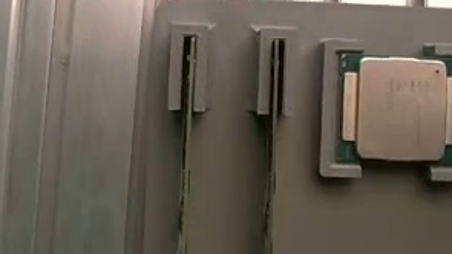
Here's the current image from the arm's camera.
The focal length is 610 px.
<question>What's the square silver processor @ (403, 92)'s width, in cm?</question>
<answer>3.8 cm</answer>
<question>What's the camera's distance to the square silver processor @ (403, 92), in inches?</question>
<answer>10.0 in</answer>
